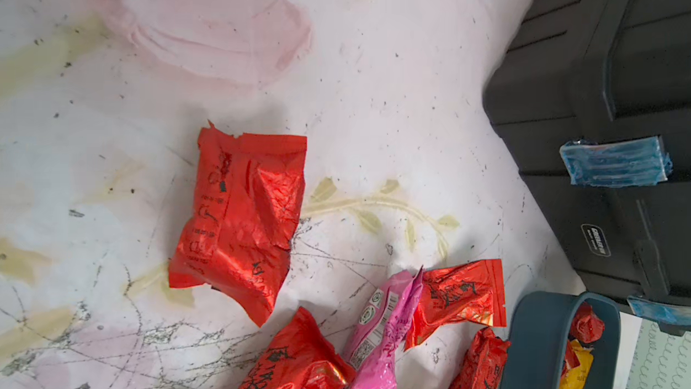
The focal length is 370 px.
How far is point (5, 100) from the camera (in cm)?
14.8
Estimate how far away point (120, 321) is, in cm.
17.9
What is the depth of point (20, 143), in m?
0.15
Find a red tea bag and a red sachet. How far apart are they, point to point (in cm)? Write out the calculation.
Red tea bag: at (472, 388), depth: about 31.9 cm
Red sachet: at (233, 248), depth: about 17.7 cm
Gap across the image: about 18.6 cm
Depth gap = 31.9 - 17.7 = 14.2 cm
Total distance = sqrt(gap across the image^2 + depth gap^2) = sqrt(18.6^2 + 14.2^2) = 23.4 cm
